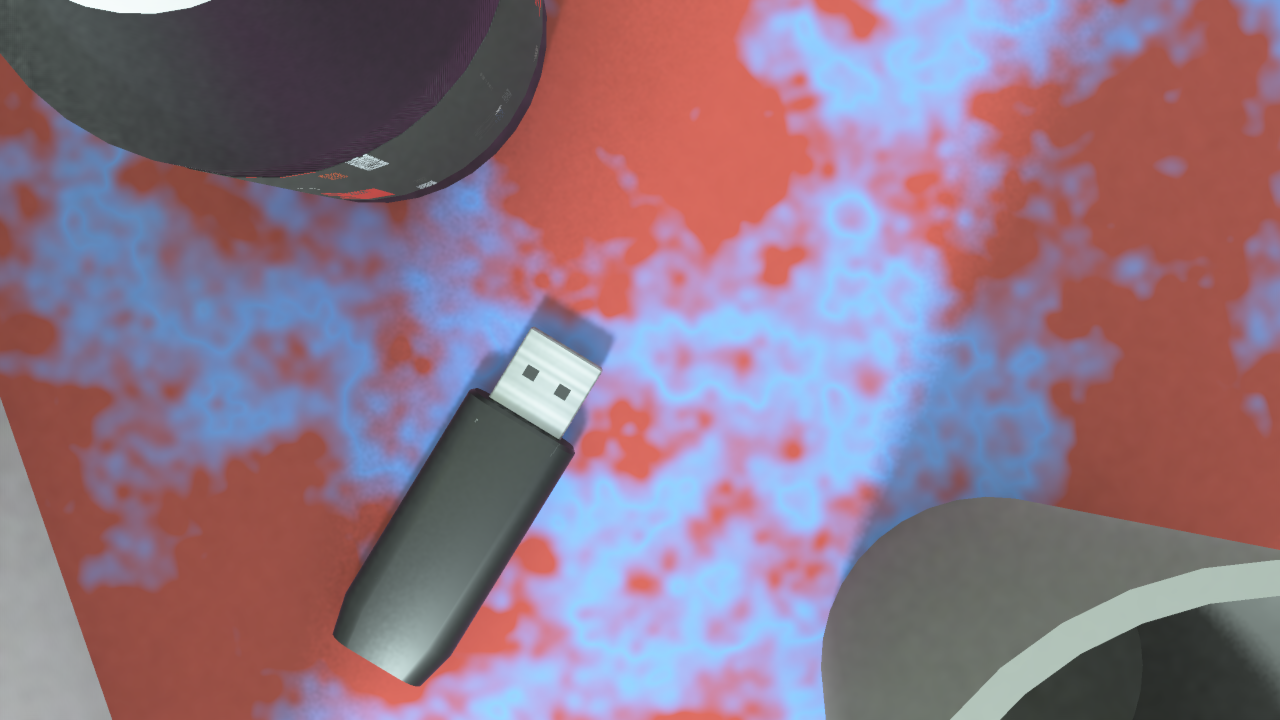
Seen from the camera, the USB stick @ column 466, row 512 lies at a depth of twenty-four centimetres.
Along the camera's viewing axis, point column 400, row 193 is twenty-three centimetres out.
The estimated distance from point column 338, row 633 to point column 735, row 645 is six centimetres.
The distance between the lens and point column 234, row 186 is twenty-five centimetres.
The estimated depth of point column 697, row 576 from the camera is twenty-five centimetres.
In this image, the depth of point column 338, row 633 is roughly twenty-four centimetres.
